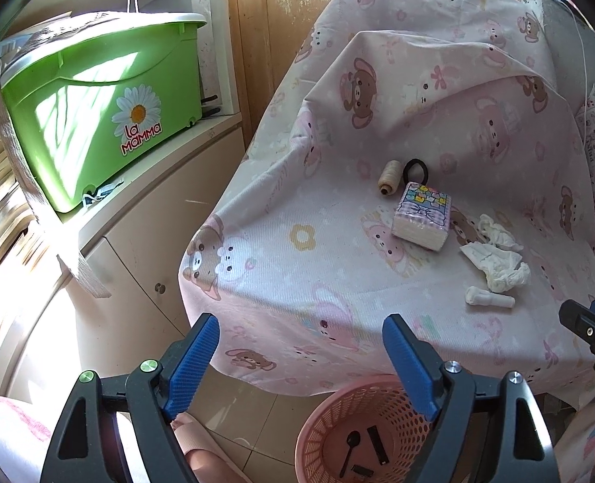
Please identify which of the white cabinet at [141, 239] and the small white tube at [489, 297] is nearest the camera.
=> small white tube
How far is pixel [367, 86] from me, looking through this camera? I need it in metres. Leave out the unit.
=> 0.265
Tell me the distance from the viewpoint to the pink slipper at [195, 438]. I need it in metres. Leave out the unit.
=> 0.349
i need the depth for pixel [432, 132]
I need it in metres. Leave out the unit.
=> 0.252
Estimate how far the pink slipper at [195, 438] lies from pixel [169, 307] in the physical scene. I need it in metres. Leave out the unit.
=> 0.291
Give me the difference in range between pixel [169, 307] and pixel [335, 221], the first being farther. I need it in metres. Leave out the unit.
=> 0.210
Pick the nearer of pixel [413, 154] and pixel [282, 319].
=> pixel [282, 319]
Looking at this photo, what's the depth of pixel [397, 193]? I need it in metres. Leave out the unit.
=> 0.277
